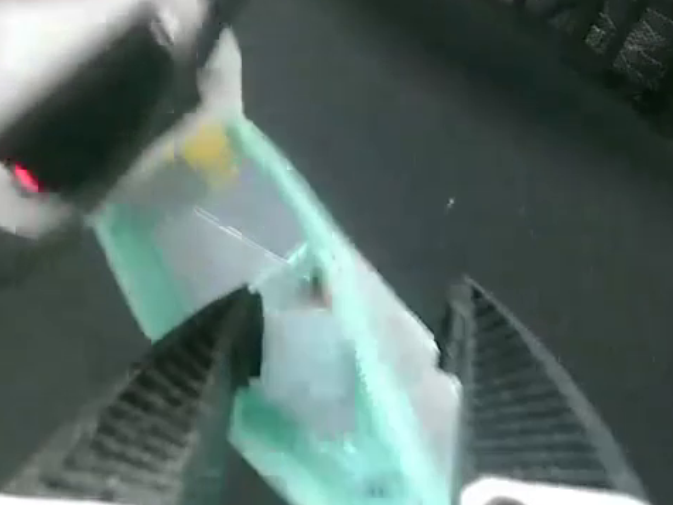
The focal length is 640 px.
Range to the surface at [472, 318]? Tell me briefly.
Approximately 11.7 centimetres.
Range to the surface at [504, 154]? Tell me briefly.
Approximately 39.8 centimetres.
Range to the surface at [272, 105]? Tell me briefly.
Approximately 40.0 centimetres.
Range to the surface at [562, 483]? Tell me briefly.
Approximately 8.3 centimetres.
